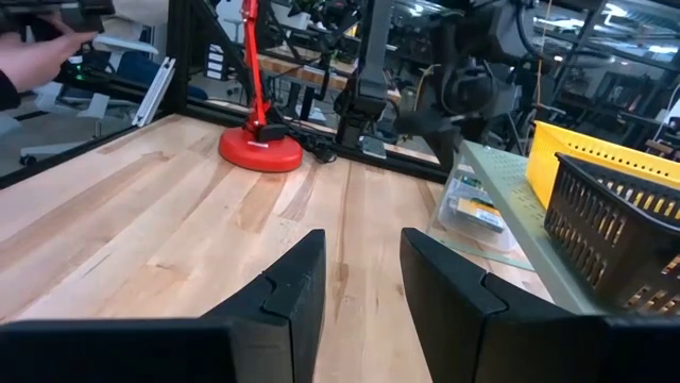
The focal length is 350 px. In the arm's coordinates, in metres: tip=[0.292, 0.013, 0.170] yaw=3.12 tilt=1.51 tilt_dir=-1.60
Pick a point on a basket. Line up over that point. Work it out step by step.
Basket: at (612, 217)
Going straight down, the gripper lands: below the image
Offset right in the image ≈ 0.129 m
Offset up in the image ≈ 0.060 m
Image right, in the arm's axes = (cos(yaw), sin(yaw)) = (cos(3.12), sin(3.12)) = (-1.000, 0.022)
Image up, in the arm's axes = (-sin(yaw), cos(yaw)) = (-0.022, -1.000)
Move = offset right × image right + offset up × image up = 0.129 × (-1.000, 0.022) + 0.060 × (-0.022, -1.000) = (-0.130, -0.057) m
New position = tip + move = (0.292, 0.013) + (-0.130, -0.057) = (0.162, -0.044) m
Length of the move = √((-0.130)² + (-0.057)²) = 0.142 m
Lined up before the move (within 0.02 m)? 0.142 ≥ 0.02, so no
